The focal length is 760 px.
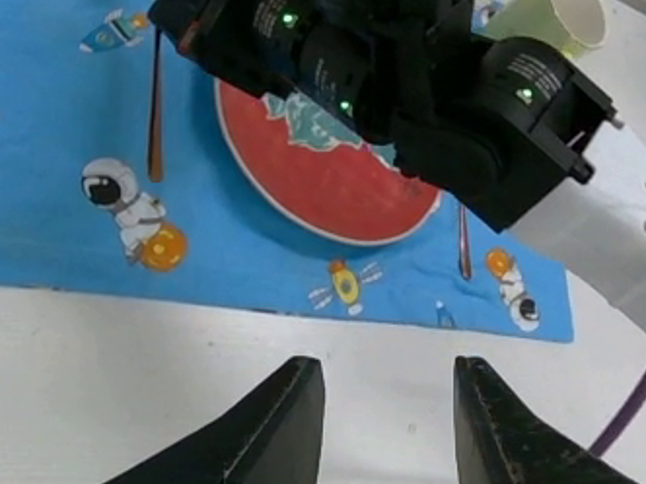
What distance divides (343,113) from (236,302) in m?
0.207

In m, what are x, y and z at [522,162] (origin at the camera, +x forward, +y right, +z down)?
(0.333, 0.089, -0.035)

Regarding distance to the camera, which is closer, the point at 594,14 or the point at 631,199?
the point at 631,199

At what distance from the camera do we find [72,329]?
0.478 meters

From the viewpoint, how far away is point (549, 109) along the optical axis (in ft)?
1.113

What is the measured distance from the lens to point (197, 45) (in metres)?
0.425

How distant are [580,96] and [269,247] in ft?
0.905

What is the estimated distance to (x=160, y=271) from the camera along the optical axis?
518mm

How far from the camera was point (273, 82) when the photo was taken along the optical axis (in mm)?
454

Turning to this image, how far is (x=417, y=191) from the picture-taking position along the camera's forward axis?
0.636m

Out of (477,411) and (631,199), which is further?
(631,199)

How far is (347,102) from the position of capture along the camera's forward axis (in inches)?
14.49

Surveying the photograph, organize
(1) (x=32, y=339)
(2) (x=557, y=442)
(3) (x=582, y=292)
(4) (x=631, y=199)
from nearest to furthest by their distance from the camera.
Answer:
(2) (x=557, y=442) < (4) (x=631, y=199) < (1) (x=32, y=339) < (3) (x=582, y=292)

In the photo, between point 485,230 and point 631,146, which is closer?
point 631,146

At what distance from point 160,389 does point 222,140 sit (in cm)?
18.6

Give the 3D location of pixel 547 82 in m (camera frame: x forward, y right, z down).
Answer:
(0.347, 0.104, -0.074)

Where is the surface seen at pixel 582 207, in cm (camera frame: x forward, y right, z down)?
(33.4, 11.8, -1.6)

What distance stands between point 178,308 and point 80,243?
73 millimetres

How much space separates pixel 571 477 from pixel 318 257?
506 millimetres

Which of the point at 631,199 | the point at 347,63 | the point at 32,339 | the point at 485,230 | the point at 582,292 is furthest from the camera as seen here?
the point at 582,292

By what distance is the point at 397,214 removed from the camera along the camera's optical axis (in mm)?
614

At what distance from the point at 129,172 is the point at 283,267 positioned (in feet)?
0.411

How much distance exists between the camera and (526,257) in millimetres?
710
